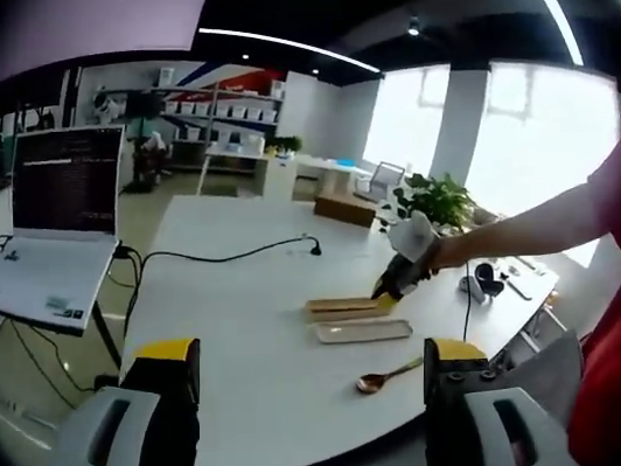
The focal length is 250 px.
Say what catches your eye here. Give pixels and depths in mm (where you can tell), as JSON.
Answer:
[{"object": "laptop", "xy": [56, 225]}, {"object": "case", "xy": [347, 306], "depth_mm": 582}]

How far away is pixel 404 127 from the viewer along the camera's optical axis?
3655mm

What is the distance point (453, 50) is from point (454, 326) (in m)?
3.76

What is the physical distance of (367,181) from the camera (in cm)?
368.5

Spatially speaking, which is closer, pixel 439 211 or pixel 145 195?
pixel 439 211

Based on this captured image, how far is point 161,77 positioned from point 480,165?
262.08 inches

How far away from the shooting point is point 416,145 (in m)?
3.42

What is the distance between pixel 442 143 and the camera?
9.239 feet

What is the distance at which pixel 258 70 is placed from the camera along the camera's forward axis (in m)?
5.00

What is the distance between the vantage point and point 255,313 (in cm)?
51.1

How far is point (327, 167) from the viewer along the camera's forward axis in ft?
11.96

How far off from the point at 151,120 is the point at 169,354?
4.52 m

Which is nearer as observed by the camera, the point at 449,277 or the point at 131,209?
the point at 449,277

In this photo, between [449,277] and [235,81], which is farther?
[235,81]

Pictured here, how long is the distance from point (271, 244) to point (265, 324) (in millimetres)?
382

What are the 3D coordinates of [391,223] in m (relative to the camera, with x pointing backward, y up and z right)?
(-1.120, 0.043, 0.382)

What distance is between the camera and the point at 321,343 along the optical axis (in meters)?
0.47

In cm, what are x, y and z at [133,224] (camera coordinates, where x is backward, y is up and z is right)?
(-235.8, 8.2, -208.4)
